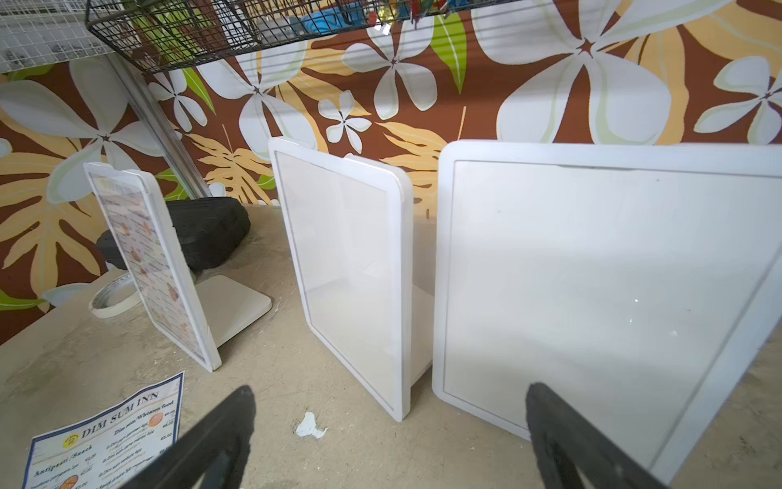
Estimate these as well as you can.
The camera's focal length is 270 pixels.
Which way should the end effector shift to line up with the menus at pixel (96, 452), left or right? Use a full sentence.
Aligning the TCP with the menus at pixel (96, 452) requires a shift to the left.
How far forward of the tool tip is the menus at pixel (96, 452), along the tool axis? Use a full sentence.
The axial distance from the jaws to the menus at pixel (96, 452) is 99 millimeters.
